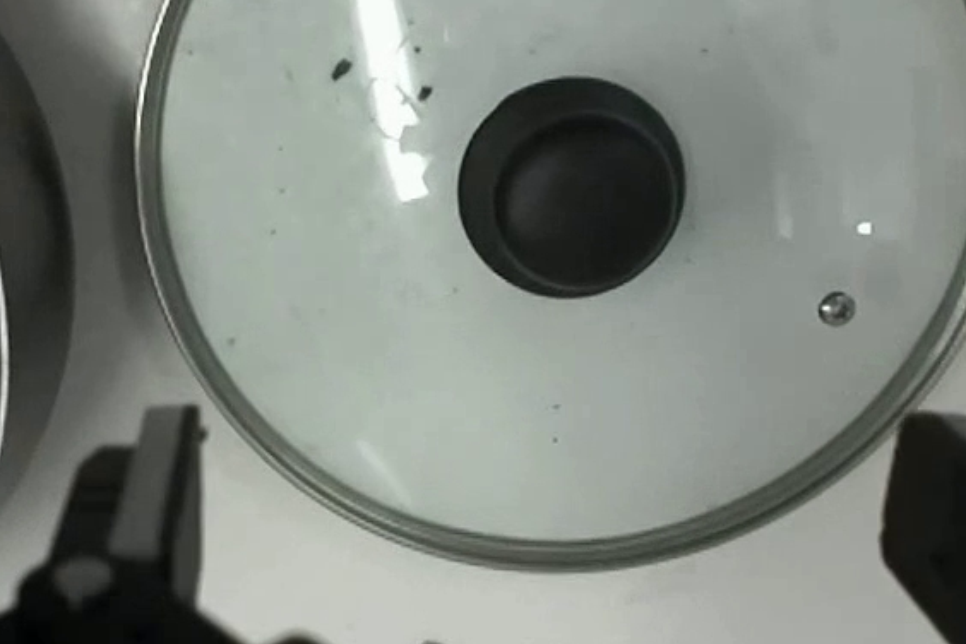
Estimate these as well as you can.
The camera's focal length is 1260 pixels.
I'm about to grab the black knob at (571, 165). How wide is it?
5.9 cm.

